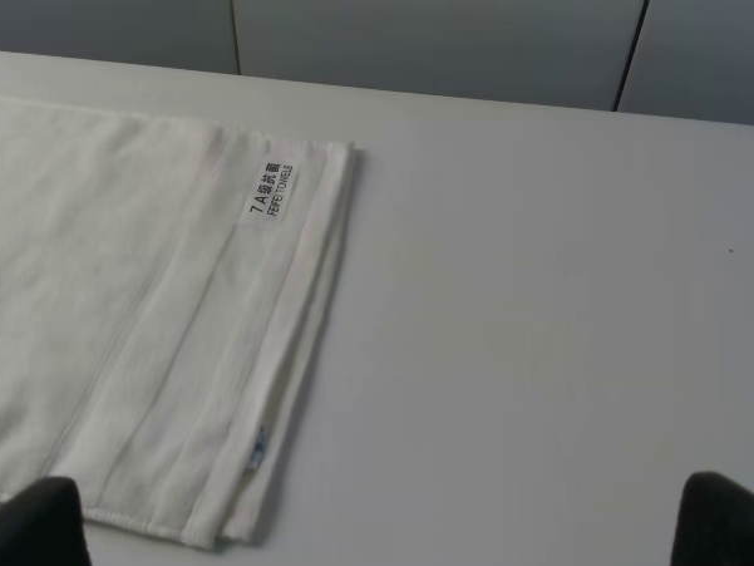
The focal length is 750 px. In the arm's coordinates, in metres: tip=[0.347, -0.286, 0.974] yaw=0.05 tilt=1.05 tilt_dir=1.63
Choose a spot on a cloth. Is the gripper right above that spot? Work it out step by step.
Cloth: at (139, 289)
Where the gripper would land: below the image
Offset right in the image: about -0.148 m
Offset up in the image: about 0.268 m
Image right, in the arm's axes = (cos(yaw), sin(yaw)) = (cos(0.05), sin(0.05)) = (0.999, 0.050)
Image up, in the arm's axes = (-sin(yaw), cos(yaw)) = (-0.050, 0.999)
Move = offset right * image right + offset up * image up = -0.148 * (0.999, 0.050) + 0.268 * (-0.050, 0.999) = (-0.161, 0.260) m
Goal = tip + move = (0.347, -0.286) + (-0.161, 0.260) = (0.186, -0.026) m
Distance to move = sqrt((-0.161)^2 + 0.260^2) = 0.306 m
Lined up (within 0.02 m)? 0.306 >= 0.02, so no
